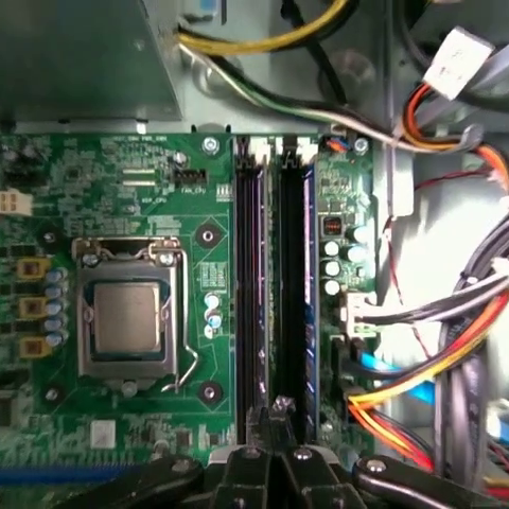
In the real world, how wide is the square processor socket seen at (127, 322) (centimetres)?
Somewhere near 3 cm.

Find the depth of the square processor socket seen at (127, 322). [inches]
It's 8 in away.

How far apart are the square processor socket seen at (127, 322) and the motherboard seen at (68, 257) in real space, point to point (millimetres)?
About 43 mm.

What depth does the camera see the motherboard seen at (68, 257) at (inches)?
8 in, roughly.

